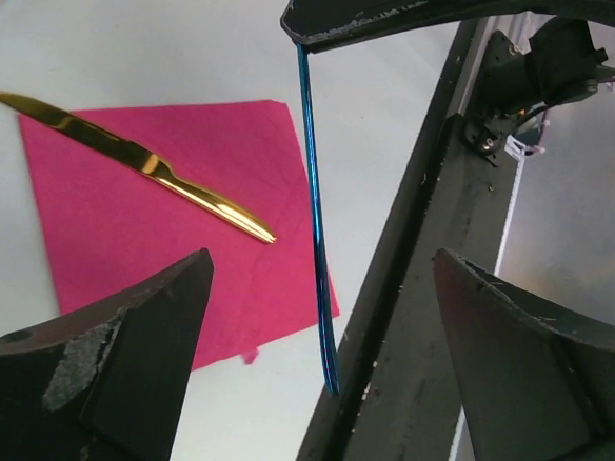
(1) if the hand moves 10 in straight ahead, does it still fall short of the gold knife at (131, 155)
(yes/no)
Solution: No
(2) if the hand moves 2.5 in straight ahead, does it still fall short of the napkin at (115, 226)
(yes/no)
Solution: Yes
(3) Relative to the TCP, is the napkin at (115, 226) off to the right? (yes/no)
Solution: No
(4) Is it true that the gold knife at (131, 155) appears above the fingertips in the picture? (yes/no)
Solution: Yes.
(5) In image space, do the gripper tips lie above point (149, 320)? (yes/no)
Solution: Yes.
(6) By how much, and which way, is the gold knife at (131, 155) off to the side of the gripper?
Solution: Relative to the jaws, the side-to-side position of the gold knife at (131, 155) is 13.9 cm to the left.
